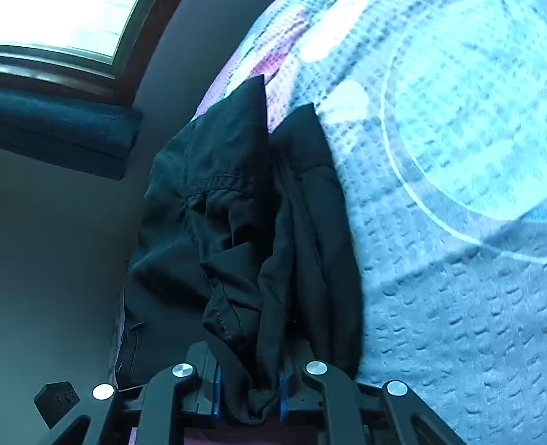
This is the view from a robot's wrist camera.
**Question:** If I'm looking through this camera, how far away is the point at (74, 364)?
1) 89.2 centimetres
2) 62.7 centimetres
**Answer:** 1

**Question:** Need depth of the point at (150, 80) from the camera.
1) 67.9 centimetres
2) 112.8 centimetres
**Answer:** 1

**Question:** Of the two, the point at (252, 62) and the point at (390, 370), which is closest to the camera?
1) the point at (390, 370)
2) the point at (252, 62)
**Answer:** 1

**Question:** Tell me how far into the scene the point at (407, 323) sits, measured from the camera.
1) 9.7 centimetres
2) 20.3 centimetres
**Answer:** 1

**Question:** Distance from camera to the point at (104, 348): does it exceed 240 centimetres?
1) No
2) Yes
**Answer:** 1

